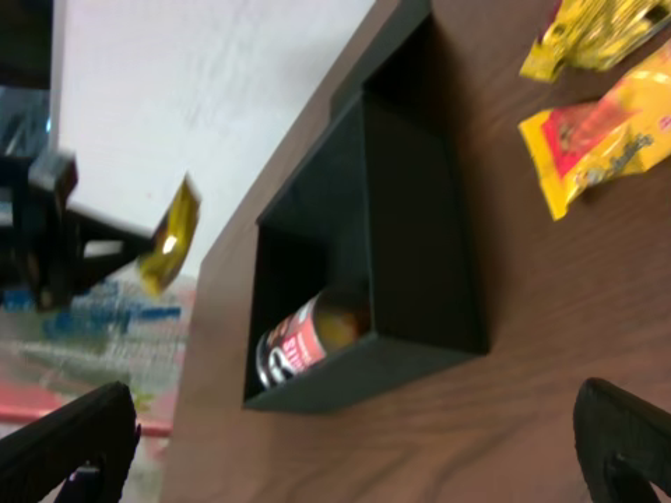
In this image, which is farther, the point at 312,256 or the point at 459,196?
the point at 312,256

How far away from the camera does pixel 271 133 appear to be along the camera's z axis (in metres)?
0.766

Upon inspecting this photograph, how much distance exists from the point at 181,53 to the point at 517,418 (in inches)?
25.27

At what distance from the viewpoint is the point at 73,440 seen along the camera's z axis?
0.078 m

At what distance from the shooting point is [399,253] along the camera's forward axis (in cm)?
25.8

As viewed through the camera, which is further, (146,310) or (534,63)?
(146,310)

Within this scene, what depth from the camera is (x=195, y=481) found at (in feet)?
2.255

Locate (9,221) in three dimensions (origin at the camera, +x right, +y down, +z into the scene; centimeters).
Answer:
(-24.7, -2.3, 34.7)

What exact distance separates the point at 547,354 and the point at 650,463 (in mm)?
168

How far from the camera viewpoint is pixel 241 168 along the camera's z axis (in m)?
0.846

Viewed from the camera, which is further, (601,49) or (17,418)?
(17,418)

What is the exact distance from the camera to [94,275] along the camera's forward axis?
0.382 m

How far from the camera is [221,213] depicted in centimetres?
96.4

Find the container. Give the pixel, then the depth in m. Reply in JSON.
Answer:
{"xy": [422, 252], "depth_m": 0.269}

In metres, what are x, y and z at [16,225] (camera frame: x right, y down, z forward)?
(-0.234, -0.019, 0.336)

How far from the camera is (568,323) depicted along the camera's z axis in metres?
0.219

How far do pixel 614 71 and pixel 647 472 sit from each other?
0.231 m

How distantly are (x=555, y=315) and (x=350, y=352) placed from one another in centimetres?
10.8
